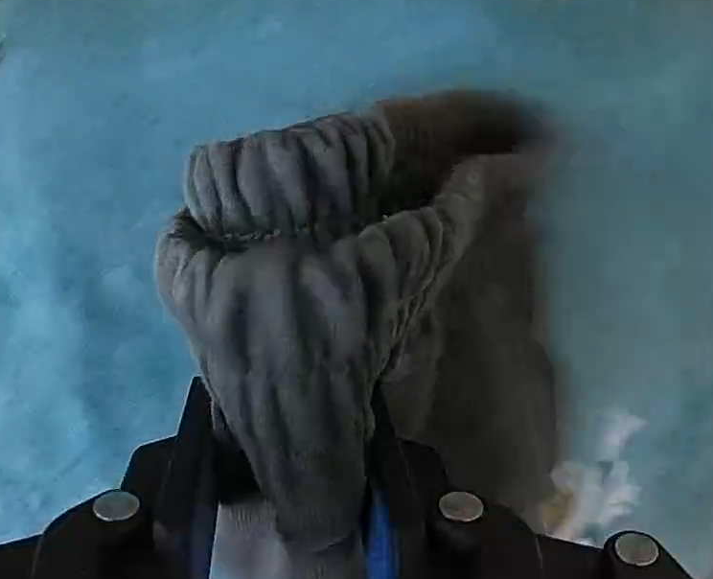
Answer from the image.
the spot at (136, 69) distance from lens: 14.7 centimeters
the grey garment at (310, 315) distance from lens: 9.2 centimeters
